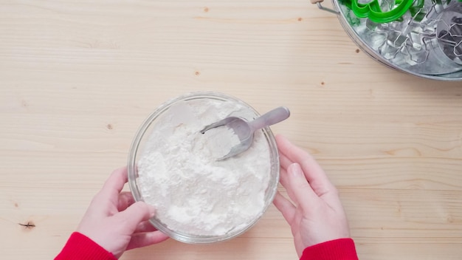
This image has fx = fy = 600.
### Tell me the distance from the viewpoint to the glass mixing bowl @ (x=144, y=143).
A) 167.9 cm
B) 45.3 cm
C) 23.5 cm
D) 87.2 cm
D) 87.2 cm

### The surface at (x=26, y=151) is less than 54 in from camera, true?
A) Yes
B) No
A) Yes

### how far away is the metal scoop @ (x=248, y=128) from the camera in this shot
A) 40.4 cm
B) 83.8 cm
B) 83.8 cm

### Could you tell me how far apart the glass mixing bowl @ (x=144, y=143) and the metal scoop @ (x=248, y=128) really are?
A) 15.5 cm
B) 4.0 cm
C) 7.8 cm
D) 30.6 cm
A) 15.5 cm

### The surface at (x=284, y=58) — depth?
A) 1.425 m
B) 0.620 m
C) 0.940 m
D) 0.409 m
C) 0.940 m

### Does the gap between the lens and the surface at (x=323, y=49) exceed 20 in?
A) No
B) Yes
B) Yes

